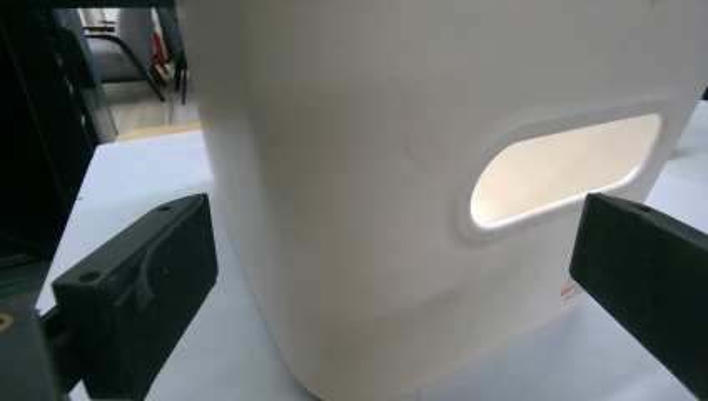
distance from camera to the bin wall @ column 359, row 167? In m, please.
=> 0.086 metres
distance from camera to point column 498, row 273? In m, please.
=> 0.138 metres
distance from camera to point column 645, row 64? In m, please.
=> 0.114 metres
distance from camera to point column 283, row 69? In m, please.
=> 0.076 metres
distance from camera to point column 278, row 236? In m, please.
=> 0.087 metres
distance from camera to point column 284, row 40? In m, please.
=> 0.072 metres
